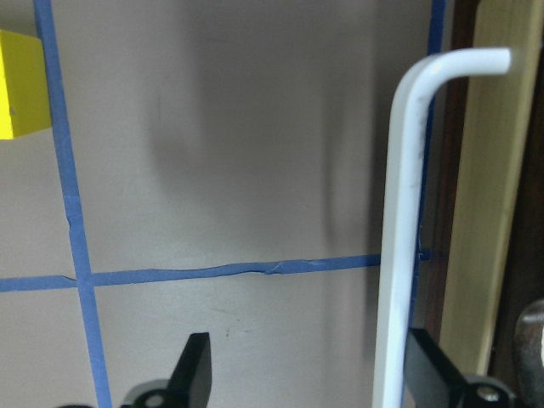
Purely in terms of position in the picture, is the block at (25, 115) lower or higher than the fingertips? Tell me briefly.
In the picture, the block at (25, 115) appears higher than the fingertips.
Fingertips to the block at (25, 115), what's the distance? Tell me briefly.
Estimated at 7.3 in.
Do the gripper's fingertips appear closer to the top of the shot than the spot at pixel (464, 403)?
Yes.
